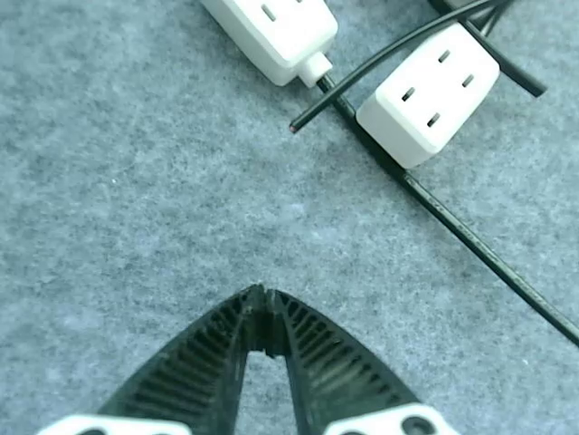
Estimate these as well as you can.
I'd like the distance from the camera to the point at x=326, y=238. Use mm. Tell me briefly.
I'd estimate 147 mm.
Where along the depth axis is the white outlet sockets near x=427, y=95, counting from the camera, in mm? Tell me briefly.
That's 140 mm.
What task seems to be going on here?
Possibly handling power cords
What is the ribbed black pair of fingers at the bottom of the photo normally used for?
They are used for gripping and picking up objects.
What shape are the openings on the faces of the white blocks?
They are narrow, straight slots.
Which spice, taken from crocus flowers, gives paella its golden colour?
Saffron
